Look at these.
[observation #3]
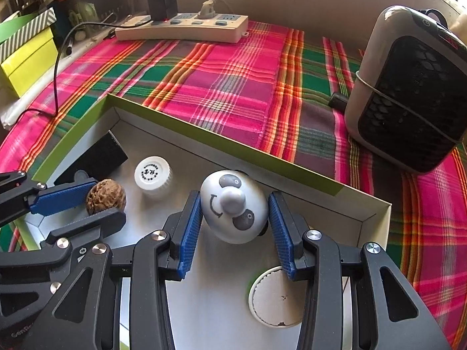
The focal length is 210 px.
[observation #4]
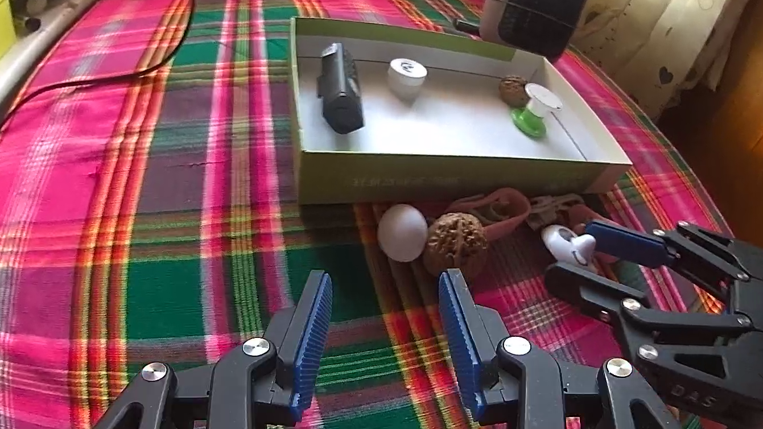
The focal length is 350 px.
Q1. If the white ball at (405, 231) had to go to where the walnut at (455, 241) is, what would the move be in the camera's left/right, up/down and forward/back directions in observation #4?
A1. Right 0.8 inches / down 0.2 inches / back 0.1 inches

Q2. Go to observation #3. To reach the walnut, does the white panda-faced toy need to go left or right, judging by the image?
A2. Left

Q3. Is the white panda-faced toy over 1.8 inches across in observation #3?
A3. No

